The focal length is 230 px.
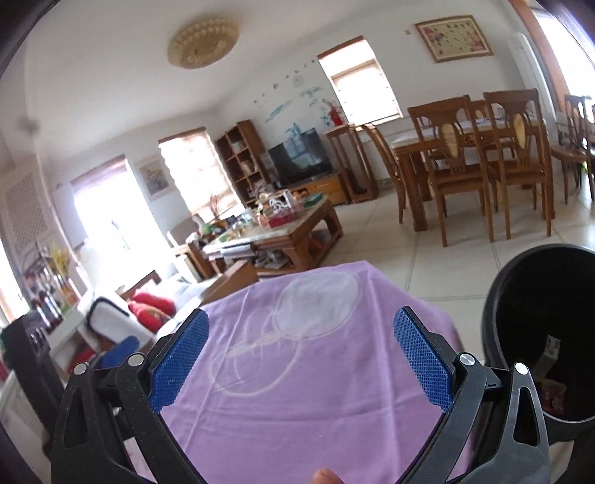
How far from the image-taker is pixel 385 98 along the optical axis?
2685 mm

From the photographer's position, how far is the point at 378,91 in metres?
2.666

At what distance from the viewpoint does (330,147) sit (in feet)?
10.910

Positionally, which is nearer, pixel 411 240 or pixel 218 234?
pixel 411 240

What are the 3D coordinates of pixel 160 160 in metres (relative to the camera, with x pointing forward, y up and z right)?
(3.274, 1.549, -2.403)

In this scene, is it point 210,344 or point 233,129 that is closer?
point 210,344

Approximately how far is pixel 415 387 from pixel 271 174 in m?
4.211

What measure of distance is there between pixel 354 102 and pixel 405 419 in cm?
376.1

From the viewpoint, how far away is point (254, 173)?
4182 mm

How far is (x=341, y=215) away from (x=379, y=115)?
1677mm

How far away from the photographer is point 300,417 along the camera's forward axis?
0.645 ft

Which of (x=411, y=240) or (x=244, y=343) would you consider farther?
(x=411, y=240)

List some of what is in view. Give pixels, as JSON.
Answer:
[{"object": "smooth black plastic bin", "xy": [495, 320]}]

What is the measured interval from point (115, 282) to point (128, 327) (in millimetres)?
2576

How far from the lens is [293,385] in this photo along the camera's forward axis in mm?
242

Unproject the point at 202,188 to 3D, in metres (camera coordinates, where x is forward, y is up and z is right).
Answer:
(3.902, 1.137, -1.769)

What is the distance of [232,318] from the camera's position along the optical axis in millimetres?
433

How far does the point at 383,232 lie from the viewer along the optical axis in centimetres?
211.9
